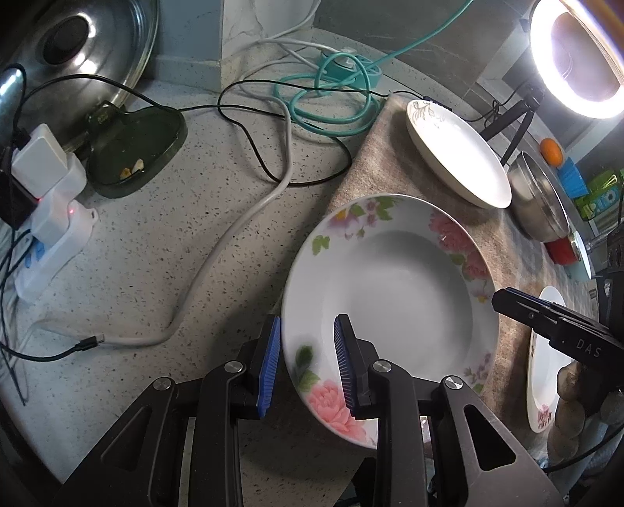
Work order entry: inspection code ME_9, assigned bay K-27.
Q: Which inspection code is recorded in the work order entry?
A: The inspection code recorded is ME_9.
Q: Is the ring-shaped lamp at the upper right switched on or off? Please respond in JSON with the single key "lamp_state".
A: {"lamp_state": "on"}
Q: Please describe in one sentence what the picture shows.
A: A black two-fingered gripper is positioned near a floral-patterned plate on a speckled countertop, with cables, other dishes, a metal bowl and a lit ring lamp around it.
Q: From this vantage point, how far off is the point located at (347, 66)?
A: about 29.2cm
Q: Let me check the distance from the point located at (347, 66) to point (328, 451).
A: about 48.6cm
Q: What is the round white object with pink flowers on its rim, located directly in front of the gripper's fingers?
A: A floral-patterned plate
